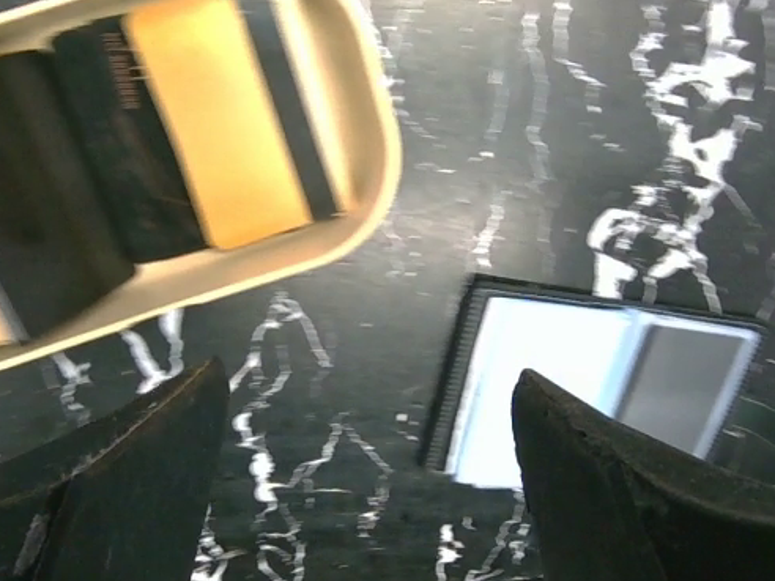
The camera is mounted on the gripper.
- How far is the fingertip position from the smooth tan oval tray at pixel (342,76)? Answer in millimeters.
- My estimate: 117 millimetres.
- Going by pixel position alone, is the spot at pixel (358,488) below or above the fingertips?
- The spot at pixel (358,488) appears below the fingertips in the 2D image.
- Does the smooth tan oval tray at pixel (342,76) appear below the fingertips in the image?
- No.
